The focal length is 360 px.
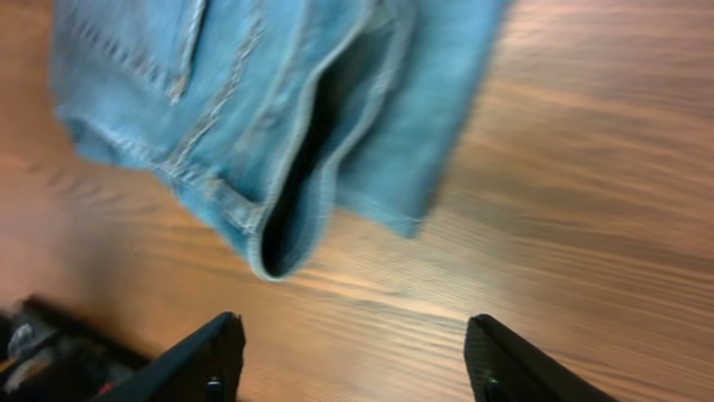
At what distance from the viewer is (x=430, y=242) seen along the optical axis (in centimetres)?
26.5

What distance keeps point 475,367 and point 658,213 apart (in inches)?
7.59

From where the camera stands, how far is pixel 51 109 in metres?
0.371

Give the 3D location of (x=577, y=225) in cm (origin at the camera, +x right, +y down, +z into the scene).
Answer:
(14.1, 1.6, 22.6)

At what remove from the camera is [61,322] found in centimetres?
46.4

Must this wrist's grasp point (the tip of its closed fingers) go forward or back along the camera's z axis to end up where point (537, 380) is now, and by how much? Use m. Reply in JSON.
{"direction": "back", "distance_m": 0.034}

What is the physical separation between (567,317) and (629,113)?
0.446 feet

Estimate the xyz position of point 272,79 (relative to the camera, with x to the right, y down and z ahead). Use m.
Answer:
(-0.044, -0.064, 0.195)

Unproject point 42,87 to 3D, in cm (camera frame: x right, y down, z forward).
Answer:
(-31.7, -11.4, 36.6)

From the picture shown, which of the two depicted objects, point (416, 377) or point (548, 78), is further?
point (416, 377)

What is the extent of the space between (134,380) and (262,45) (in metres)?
0.184

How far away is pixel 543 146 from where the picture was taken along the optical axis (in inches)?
8.68

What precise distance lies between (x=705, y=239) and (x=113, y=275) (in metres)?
0.527

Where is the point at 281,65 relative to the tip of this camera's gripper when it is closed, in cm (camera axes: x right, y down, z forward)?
(-3.8, -10.6, 9.8)

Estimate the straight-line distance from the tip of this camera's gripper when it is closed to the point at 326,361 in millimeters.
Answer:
267

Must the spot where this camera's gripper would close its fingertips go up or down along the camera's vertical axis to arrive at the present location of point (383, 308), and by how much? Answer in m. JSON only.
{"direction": "down", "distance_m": 0.054}

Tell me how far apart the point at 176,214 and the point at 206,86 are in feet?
0.577

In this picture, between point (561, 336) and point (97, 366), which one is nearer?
point (561, 336)

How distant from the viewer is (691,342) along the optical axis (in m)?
0.222

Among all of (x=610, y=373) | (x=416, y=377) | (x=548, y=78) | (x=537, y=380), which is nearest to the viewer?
(x=537, y=380)

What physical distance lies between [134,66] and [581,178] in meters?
0.294

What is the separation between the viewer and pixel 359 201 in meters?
0.262

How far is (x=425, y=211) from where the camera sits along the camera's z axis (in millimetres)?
259

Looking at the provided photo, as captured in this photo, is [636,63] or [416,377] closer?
[636,63]

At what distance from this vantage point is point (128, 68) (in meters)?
0.240

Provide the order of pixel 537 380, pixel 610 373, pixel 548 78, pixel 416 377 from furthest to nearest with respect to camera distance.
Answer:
1. pixel 416 377
2. pixel 610 373
3. pixel 548 78
4. pixel 537 380

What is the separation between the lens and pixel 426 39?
0.723 ft
